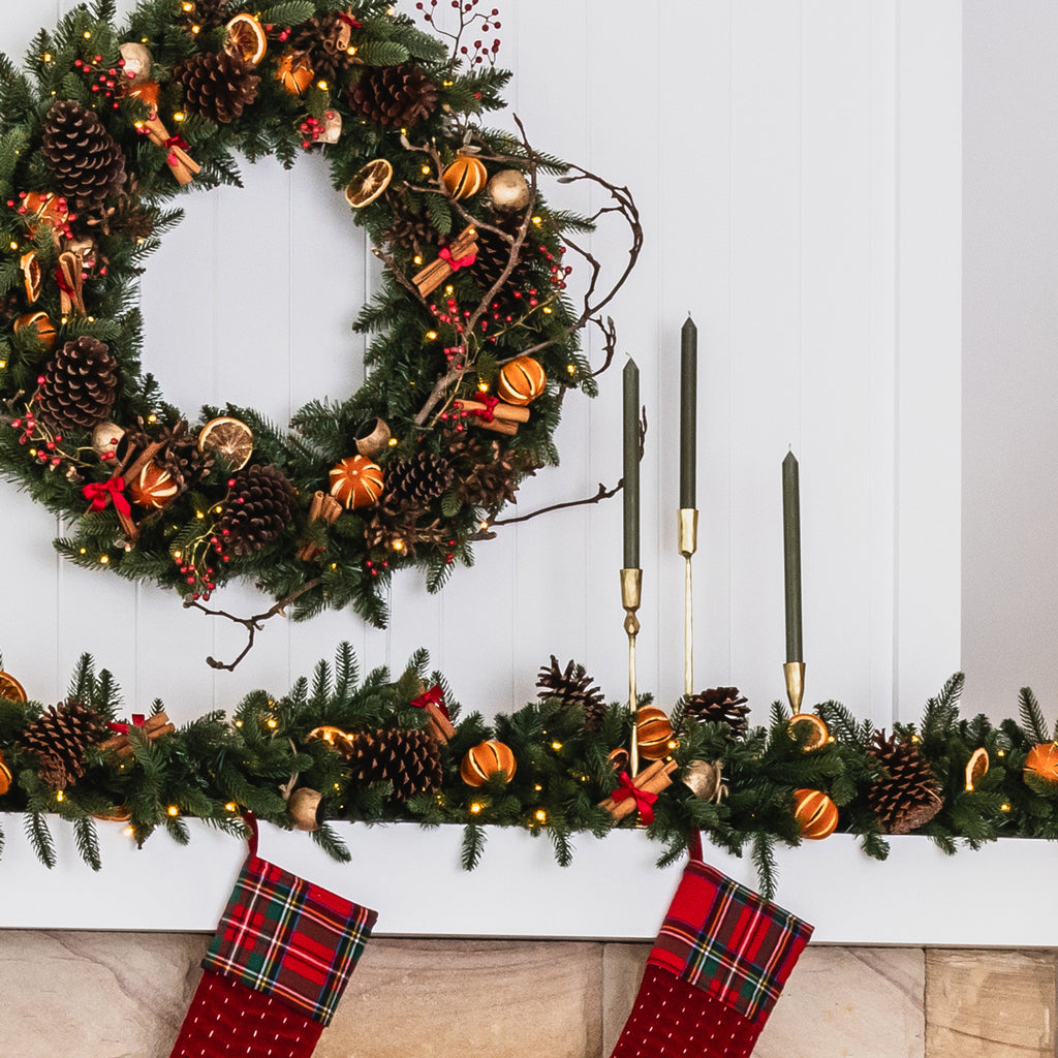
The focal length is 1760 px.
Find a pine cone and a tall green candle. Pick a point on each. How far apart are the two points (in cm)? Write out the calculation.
Pine cone: at (82, 153), depth ≈ 191.6 cm
Tall green candle: at (631, 465), depth ≈ 193.6 cm
Offset in the image plane ≈ 69.0 cm
Depth offset = 193.6 − 191.6 = 2.0 cm
Distance = √(offset in the image plane² + depth offset²) = √(69.0² + 2.0²) = 69.0 cm
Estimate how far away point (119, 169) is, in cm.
194.9
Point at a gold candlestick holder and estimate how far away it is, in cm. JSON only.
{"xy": [631, 630], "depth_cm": 195.7}
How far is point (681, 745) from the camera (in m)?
1.914
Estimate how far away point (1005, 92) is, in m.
2.380
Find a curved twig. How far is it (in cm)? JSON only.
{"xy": [250, 621], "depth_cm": 201.0}
